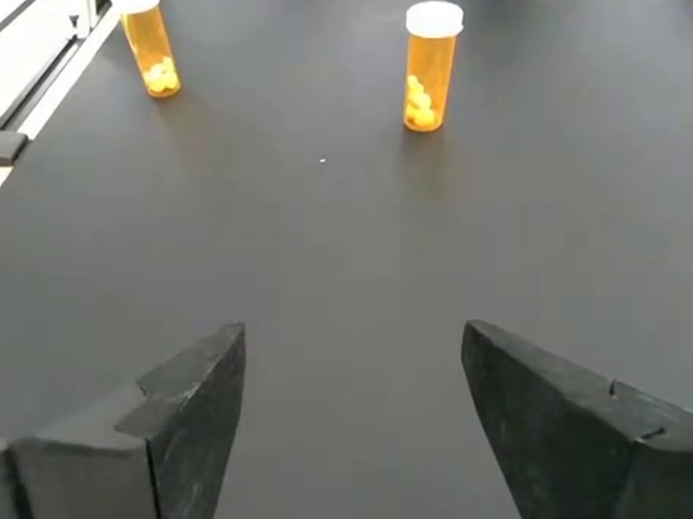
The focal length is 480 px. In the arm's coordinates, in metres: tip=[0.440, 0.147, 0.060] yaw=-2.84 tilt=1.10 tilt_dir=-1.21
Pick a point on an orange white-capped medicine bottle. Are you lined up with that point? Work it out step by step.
Orange white-capped medicine bottle: at (433, 15)
Where the gripper would land, going straight down: (358, 447)
Gap right in the picture: about 0.050 m
Gap up in the picture: about 0.184 m
Picture right, in the arm's axes = (cos(yaw), sin(yaw)) = (cos(-2.84), sin(-2.84)) = (-0.955, -0.297)
Picture up, in the arm's axes = (-sin(yaw), cos(yaw)) = (0.297, -0.955)
Move = gap right * picture right + gap up * picture up = 0.050 * (-0.955, -0.297) + 0.184 * (0.297, -0.955) = (0.007, -0.191) m
Goal = tip + move = (0.440, 0.147) + (0.007, -0.191) = (0.447, -0.044) m
Distance to move = sqrt(0.007^2 + (-0.191)^2) = 0.191 m
Lined up (within 0.02 m)? 0.191 >= 0.02, so no
